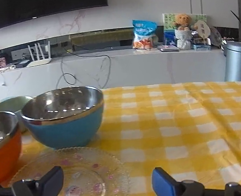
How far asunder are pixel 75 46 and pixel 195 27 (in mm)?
1075

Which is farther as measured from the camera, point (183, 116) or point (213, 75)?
point (213, 75)

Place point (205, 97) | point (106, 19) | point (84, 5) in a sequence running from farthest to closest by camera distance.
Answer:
point (106, 19)
point (84, 5)
point (205, 97)

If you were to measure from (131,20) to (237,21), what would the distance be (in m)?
1.039

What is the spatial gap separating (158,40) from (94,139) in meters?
1.631

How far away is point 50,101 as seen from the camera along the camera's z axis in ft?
1.160

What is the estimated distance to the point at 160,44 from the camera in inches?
71.31

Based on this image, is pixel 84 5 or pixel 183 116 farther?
pixel 84 5

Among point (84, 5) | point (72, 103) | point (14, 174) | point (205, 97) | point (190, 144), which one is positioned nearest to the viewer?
point (14, 174)

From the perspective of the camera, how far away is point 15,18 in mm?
1586

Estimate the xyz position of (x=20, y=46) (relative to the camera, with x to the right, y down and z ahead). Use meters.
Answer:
(-0.956, -0.515, 1.796)

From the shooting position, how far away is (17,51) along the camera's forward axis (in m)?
1.808

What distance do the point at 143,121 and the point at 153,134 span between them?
1.81 inches

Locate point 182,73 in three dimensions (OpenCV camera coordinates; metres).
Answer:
(0.503, -0.207, 1.626)

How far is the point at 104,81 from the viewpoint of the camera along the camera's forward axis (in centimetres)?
164.3

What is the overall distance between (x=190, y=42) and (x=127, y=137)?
154.2cm

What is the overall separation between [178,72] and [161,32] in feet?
1.377

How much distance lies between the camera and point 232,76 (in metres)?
1.455

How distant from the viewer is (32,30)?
68.32 inches

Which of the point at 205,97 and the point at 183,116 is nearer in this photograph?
the point at 183,116

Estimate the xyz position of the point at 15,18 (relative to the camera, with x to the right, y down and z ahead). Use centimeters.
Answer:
(-92.1, -73.8, 158.6)

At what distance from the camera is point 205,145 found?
29.7 centimetres

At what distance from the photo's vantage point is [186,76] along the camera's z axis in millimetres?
1635
